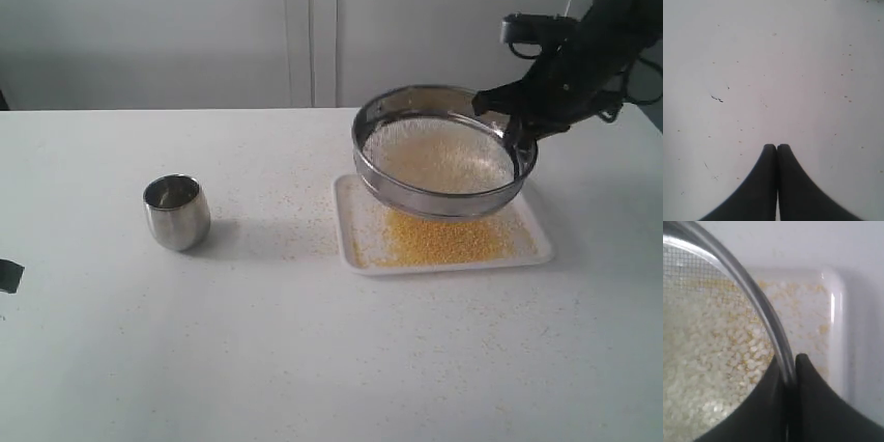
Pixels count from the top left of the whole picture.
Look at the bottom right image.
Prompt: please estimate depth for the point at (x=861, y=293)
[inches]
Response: ~8.2 inches.

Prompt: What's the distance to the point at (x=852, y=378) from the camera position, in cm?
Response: ~21.4 centimeters.

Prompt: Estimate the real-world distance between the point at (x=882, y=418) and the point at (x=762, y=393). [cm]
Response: ~17.1 centimeters.

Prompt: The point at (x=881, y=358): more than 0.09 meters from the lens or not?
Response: Yep.

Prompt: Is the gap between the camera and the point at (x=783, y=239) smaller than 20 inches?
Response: Yep.

